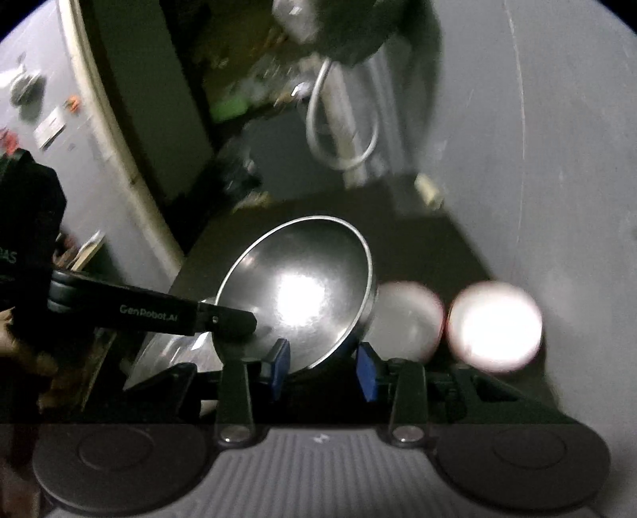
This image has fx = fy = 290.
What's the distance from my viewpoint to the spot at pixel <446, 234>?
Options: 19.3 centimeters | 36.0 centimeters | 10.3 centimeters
36.0 centimeters
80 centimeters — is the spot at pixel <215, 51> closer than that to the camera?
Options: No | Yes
No
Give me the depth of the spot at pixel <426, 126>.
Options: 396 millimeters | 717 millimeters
396 millimeters
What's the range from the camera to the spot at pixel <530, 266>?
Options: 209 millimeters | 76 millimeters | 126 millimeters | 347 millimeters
209 millimeters
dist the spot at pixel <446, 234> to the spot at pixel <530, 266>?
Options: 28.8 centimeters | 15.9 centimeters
15.9 centimeters
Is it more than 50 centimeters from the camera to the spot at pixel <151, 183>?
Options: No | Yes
Yes
